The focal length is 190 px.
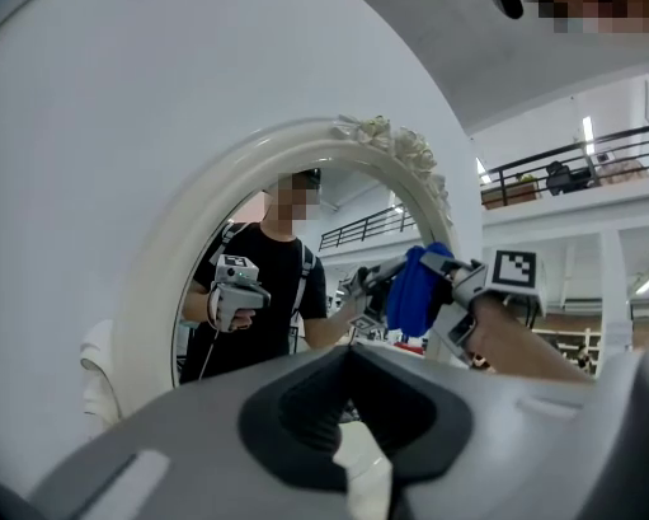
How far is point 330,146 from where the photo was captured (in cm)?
22.3

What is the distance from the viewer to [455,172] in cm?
48.0

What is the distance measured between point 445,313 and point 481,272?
7.4 centimetres

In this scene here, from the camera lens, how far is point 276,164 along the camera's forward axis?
0.191 metres

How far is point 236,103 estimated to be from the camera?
177 millimetres

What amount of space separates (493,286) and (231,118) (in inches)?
13.68

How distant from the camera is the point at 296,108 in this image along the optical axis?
20.7 cm

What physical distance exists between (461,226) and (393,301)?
34.5 cm

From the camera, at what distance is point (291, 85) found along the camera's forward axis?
21.2cm

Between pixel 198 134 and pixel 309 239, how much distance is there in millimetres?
6288

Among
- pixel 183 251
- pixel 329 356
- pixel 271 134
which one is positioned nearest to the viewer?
pixel 329 356

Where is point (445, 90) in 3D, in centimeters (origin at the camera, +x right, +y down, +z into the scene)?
(210.0, -304.9, 231.1)

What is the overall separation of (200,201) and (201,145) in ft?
0.204

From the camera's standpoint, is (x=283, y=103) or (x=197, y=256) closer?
(x=197, y=256)

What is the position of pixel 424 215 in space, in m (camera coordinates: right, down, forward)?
(0.199, -0.089, 0.345)

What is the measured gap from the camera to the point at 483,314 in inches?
7.11

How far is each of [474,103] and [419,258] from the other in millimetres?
4036

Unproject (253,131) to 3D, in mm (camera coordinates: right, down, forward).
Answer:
(-79, -136, 177)

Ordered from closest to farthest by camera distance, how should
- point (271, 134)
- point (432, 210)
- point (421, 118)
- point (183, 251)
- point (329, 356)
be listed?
point (329, 356) → point (183, 251) → point (271, 134) → point (432, 210) → point (421, 118)

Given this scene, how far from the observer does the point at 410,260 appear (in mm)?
320

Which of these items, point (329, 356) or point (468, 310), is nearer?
point (329, 356)

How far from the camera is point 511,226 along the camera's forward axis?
1719 millimetres
